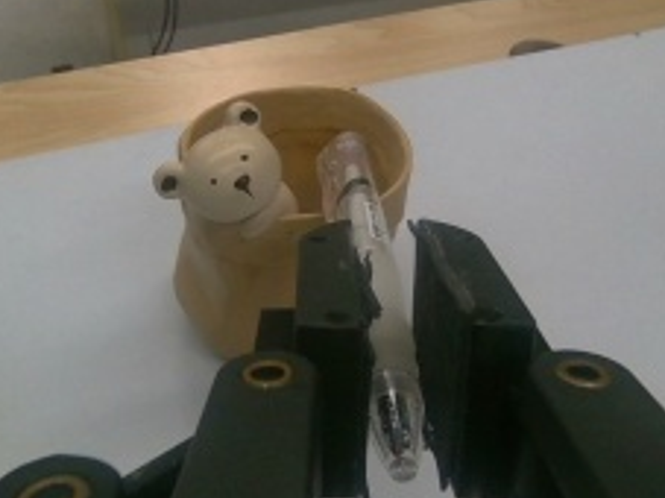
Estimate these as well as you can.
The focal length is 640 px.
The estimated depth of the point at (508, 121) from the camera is 14 inches.
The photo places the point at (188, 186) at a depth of 7 inches.
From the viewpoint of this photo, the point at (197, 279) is 9 inches away.
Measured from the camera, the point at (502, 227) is 12 inches away.
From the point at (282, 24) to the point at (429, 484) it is 60 inches.
